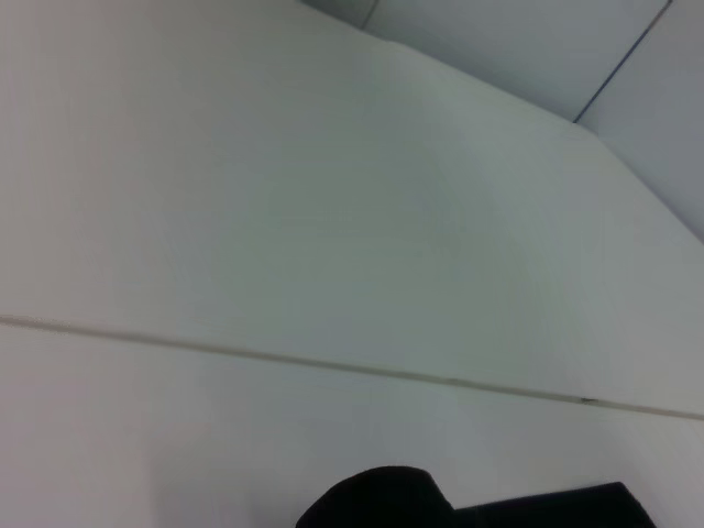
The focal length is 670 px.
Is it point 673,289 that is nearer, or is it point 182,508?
point 182,508

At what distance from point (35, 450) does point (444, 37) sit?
81.5 cm

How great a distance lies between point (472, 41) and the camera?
0.919m

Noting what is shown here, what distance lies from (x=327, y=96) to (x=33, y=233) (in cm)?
35.3

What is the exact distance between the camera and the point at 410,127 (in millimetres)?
640

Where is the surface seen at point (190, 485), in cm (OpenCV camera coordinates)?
(-5.3, 7.5, 23.3)

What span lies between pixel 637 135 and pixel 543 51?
0.610ft

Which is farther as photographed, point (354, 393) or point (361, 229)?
point (361, 229)

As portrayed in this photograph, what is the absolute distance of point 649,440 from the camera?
1.365 ft

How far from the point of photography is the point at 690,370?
0.530 metres

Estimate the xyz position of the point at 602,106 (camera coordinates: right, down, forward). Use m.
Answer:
(0.394, -0.247, 1.034)

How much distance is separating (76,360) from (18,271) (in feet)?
0.157

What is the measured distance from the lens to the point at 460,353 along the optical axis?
0.381m

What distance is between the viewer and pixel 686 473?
0.408 meters

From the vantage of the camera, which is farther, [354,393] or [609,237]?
[609,237]

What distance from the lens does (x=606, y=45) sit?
97.6 centimetres

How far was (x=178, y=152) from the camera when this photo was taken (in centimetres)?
39.3

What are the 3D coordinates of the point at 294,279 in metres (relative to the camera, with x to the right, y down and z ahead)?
(-0.027, 0.007, 0.355)

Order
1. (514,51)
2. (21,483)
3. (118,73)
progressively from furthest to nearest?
(514,51) → (118,73) → (21,483)

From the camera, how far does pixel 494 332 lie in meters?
0.420

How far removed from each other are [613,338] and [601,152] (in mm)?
537

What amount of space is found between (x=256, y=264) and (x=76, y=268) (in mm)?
93

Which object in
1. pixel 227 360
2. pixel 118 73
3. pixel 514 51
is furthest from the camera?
pixel 514 51
